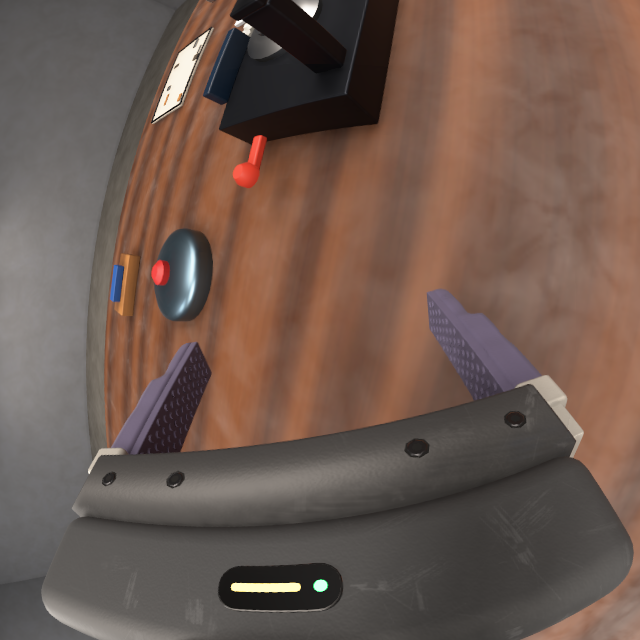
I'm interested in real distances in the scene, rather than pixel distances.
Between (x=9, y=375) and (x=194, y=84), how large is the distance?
4.997 m

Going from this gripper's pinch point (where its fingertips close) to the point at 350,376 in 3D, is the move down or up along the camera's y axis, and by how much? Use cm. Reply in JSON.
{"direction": "down", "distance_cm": 3.3}

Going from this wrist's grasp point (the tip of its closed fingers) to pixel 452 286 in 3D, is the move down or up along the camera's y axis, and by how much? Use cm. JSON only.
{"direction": "up", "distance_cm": 2.7}

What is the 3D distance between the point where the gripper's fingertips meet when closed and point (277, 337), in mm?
123

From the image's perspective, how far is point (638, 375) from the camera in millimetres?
113

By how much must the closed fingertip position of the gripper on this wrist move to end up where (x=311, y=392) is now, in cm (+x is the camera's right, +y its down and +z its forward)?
(-0.3, 4.9, 9.5)

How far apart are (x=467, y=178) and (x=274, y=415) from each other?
23.6 cm

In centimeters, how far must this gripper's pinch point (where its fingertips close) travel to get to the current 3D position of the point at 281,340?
11.9

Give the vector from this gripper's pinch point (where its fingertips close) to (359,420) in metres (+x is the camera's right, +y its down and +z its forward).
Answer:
(0.031, 0.063, 0.069)

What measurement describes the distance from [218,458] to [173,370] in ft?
0.258

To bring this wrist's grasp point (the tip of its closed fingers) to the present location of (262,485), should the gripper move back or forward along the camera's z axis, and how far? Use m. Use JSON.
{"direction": "back", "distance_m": 0.097}

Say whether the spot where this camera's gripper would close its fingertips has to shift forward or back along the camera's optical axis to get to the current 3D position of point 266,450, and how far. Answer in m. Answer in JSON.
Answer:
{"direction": "back", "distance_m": 0.089}

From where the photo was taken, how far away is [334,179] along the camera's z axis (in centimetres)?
23.7

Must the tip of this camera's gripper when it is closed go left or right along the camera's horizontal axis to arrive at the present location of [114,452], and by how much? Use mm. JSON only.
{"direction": "left", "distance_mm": 61}

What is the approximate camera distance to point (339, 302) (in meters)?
0.233

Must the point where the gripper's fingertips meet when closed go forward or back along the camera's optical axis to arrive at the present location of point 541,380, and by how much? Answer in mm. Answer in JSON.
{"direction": "back", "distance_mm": 78}

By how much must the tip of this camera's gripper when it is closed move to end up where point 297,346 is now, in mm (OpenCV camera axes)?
(-14, 14, 105)

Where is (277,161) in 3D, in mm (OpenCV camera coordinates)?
(-39, -147, 277)

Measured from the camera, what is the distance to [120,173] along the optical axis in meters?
3.272

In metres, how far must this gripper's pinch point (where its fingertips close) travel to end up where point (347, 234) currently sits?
0.106
